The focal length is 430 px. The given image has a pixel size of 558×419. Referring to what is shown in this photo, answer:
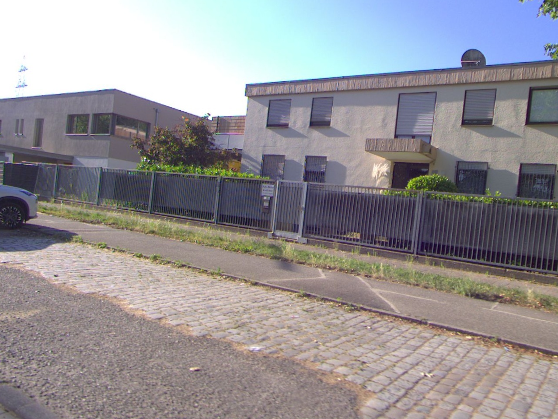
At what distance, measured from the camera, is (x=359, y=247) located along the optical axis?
529 inches

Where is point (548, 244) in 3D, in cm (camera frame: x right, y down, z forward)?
(689, 85, 1027)

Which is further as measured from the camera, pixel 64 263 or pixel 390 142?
pixel 390 142

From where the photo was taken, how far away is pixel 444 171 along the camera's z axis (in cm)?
1684

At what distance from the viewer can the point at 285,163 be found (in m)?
22.0

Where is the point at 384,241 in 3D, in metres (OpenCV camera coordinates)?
(3.72, 1.06, 14.91)

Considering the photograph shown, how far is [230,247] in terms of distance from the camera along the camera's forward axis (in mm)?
11684

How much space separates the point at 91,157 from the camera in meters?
32.8

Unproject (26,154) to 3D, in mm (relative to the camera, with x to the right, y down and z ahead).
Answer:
(-16969, -3522, 31981)

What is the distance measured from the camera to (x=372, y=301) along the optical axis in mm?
6489

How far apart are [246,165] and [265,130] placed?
211 cm

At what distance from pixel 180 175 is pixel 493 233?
13.2 metres

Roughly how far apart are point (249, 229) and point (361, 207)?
5.60 metres

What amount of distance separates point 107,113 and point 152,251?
24554mm

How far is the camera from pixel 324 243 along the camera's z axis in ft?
46.9

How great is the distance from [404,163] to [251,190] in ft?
22.1

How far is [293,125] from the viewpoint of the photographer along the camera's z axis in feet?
71.7

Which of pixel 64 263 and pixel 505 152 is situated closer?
pixel 64 263

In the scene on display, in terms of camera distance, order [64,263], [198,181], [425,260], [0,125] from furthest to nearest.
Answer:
1. [0,125]
2. [198,181]
3. [425,260]
4. [64,263]

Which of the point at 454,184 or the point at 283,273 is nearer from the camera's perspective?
the point at 283,273

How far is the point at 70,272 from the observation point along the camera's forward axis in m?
7.16

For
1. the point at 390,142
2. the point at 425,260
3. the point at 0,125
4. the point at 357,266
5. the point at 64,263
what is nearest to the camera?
the point at 64,263

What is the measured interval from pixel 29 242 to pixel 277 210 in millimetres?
7631
